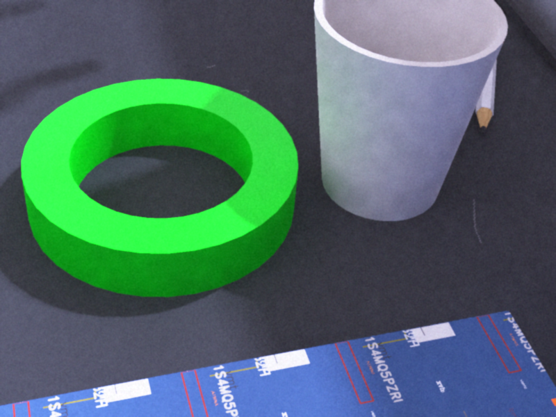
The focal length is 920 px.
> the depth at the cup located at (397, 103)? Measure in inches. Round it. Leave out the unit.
14
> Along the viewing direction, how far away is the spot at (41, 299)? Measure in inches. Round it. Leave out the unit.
14
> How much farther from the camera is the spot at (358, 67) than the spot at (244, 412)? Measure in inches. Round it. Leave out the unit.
2
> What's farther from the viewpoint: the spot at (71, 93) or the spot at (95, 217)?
spot at (71, 93)
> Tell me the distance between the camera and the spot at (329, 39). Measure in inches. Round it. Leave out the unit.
14
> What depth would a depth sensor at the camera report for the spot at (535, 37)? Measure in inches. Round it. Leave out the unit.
20
